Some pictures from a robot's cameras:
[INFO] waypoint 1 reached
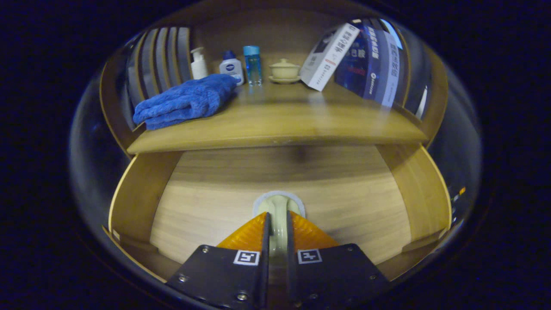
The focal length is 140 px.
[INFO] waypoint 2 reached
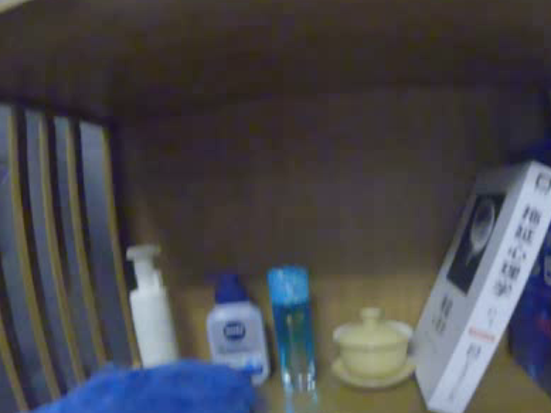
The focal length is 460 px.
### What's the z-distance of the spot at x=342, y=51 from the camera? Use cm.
41.2

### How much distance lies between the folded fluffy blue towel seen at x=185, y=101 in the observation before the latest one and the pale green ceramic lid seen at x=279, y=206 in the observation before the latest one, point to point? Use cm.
20.5

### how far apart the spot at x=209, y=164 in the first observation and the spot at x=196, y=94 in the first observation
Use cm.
17.6

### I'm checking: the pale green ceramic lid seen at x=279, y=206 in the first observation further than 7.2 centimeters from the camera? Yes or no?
yes

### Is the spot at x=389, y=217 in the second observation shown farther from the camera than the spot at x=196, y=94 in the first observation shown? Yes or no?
yes

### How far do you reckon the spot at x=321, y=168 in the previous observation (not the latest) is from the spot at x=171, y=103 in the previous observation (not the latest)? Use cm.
28.8

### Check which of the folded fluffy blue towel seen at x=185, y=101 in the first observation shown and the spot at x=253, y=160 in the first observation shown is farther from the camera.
spot at x=253, y=160 in the first observation shown

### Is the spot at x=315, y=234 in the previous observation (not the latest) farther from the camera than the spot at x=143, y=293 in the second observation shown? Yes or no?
no

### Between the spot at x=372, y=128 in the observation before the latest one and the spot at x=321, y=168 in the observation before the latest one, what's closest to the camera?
spot at x=372, y=128 in the observation before the latest one

